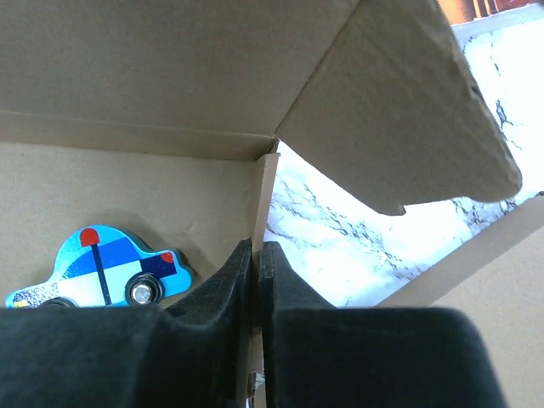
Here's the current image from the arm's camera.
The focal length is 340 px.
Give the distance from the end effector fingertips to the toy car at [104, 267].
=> Approx. 70 millimeters
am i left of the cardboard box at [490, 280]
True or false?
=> True
